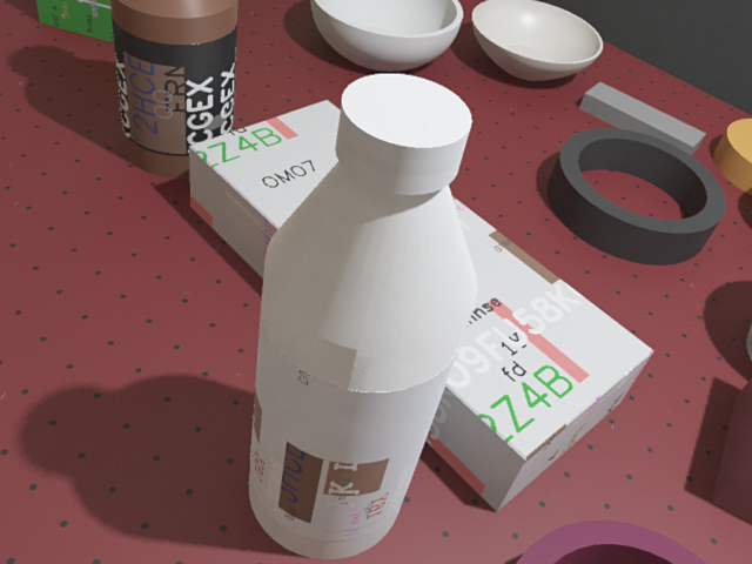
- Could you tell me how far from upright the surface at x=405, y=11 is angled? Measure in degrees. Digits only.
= 36
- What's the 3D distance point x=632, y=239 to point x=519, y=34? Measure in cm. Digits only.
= 23.7
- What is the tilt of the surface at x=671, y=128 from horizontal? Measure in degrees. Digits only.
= 1
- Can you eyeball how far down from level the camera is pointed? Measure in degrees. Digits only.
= 44
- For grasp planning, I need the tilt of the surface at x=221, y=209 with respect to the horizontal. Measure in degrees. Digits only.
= 90
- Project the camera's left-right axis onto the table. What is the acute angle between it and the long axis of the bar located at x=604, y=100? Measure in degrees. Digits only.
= 38
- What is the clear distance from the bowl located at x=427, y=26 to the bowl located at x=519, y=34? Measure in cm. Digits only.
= 1.0
